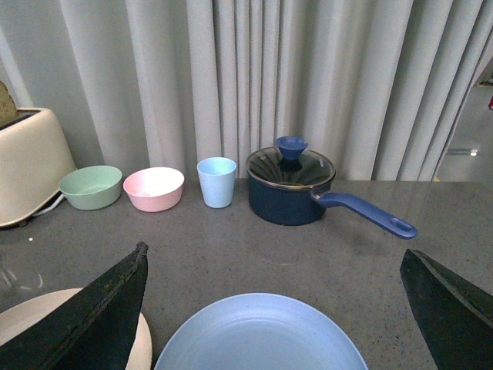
1. In gripper coordinates, how is the white plate at pixel 26,314 offset from the fingertips?
A) left: 280 mm, up: 251 mm and forward: 170 mm
B) right: 280 mm, down: 251 mm and forward: 170 mm
C) right: 280 mm, up: 251 mm and forward: 170 mm
D) left: 280 mm, down: 251 mm and forward: 170 mm
D
2. How far to go forward till I'm level with the pot at pixel 290,193?
A) 377 mm
B) 229 mm
C) 139 mm
D) 84 mm
A
3. Tell me the sideways distance I'd have to cover to line up with the pot at pixel 290,193.
A) left: 65 mm
B) right: 65 mm
B
